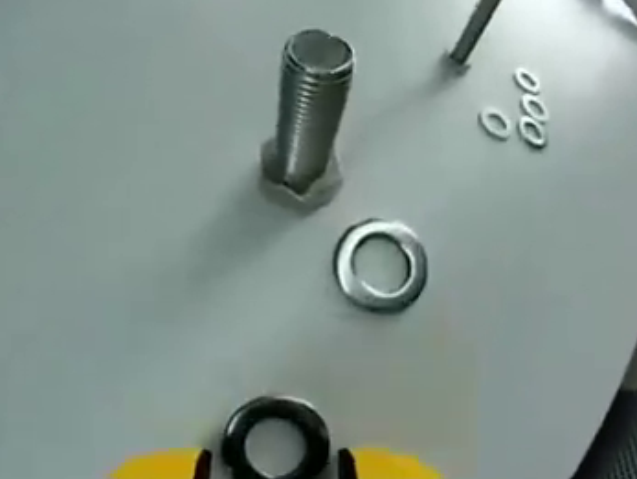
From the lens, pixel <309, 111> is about 10.3 cm away.
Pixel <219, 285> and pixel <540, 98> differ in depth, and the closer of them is pixel <219, 285>.
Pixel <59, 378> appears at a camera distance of 11.2 cm.
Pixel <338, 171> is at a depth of 14.4 cm.
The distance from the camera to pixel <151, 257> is 13.3 cm.
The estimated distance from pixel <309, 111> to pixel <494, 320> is 10.7 cm.
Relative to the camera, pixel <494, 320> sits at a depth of 14.3 cm.
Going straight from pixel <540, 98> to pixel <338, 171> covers 15.2 cm.
